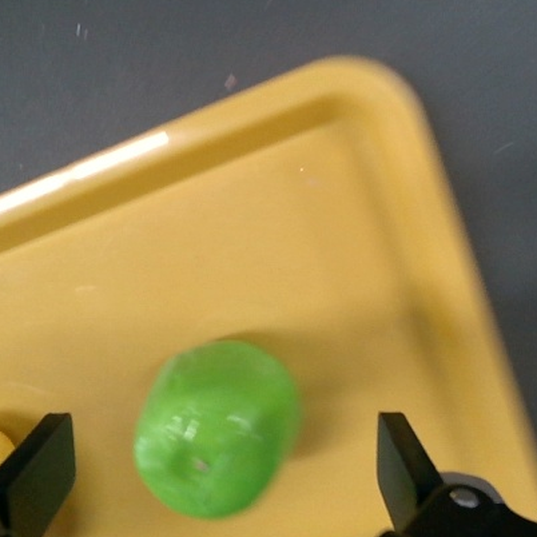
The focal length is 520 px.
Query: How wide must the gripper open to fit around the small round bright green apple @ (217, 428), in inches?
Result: 2.7
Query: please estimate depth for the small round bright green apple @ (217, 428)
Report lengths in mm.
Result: 213
